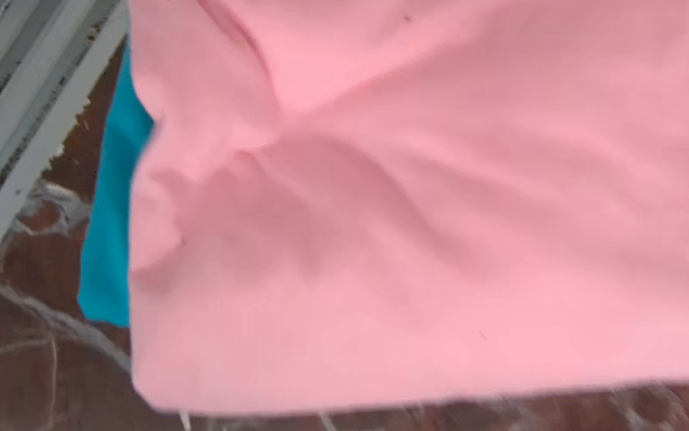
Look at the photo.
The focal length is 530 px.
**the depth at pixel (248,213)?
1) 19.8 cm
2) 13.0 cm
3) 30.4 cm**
1)

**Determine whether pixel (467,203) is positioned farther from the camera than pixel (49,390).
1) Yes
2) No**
2)

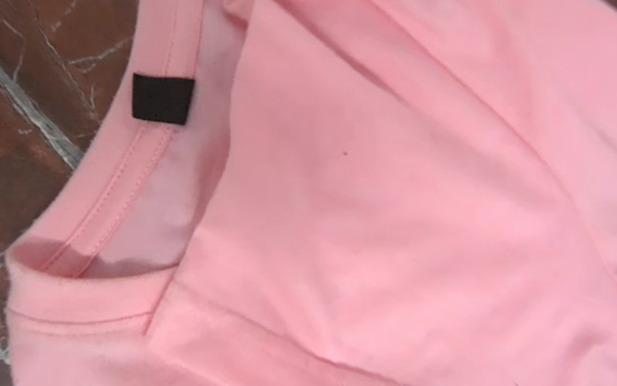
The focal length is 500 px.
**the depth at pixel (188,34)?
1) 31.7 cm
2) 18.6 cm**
2)

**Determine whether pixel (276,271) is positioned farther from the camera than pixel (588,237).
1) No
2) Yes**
1)

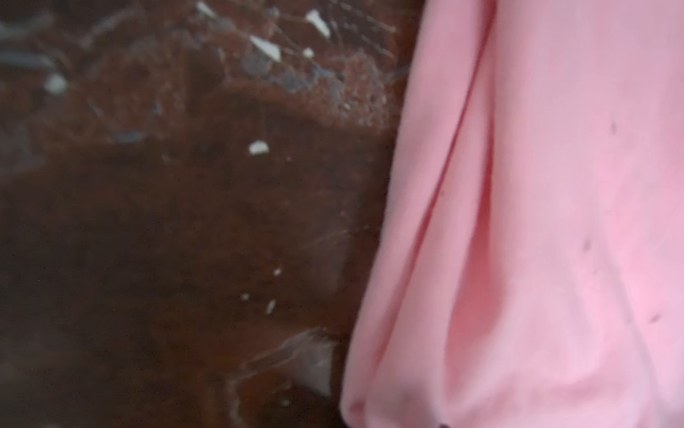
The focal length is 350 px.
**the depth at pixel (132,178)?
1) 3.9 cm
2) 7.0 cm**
2)

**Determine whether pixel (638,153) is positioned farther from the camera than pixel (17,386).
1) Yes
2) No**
1)

